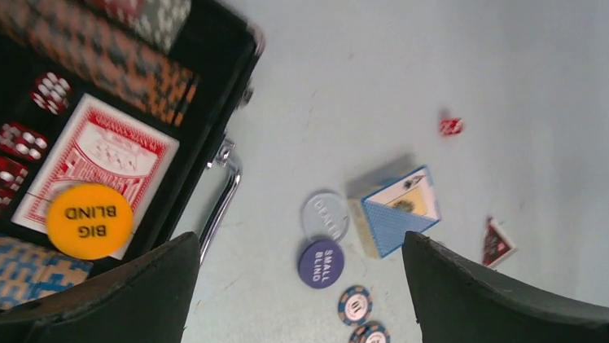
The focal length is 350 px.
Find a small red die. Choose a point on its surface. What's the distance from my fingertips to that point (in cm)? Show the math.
Where the fingertips would meet: at (300, 238), depth ≈ 14.9 cm
Small red die: at (49, 94), depth ≈ 21.3 cm
Ahead = object depth - fingertip depth = 21.3 - 14.9 = 6.4 cm
Right of the fingertips ≈ -15.5 cm
Down from the fingertips ≈ -8.1 cm
Total distance = sqrt(ahead^2 + right^2 + down^2) = sqrt(6.4^2 + (-15.5)^2 + (-8.1)^2) = 18.6 cm
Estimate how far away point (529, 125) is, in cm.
47.7
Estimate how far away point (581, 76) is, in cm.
53.4
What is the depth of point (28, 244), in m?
0.207
